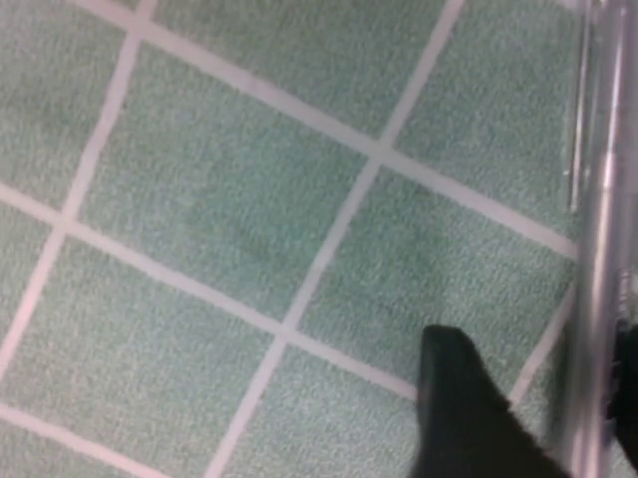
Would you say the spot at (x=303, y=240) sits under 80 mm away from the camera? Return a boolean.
false
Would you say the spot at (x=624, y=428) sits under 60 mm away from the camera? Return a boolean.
false
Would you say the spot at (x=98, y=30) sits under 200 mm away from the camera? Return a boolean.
true
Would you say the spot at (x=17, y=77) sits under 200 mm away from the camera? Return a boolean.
true
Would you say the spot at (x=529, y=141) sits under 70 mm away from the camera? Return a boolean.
false
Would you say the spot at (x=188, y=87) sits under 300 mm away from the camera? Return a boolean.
true
